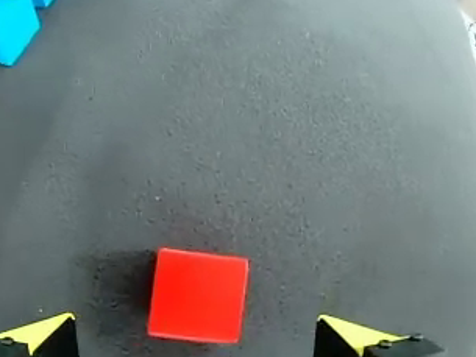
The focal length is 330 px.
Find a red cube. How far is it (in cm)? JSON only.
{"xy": [198, 295], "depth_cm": 10.3}
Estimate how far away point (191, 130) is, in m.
0.145
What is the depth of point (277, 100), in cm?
15.6
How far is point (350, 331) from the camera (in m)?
0.087
